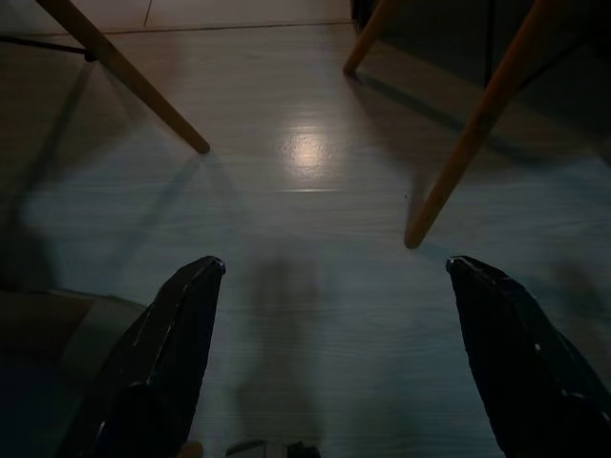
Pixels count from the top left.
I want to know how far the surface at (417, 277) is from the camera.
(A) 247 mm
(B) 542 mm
B
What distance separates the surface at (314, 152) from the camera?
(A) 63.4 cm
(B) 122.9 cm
A
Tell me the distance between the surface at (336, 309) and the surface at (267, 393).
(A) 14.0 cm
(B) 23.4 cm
A
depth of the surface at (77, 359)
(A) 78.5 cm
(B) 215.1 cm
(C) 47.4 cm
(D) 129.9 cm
C
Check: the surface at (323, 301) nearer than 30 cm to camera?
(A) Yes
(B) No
B
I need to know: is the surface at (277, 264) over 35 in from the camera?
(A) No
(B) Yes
A
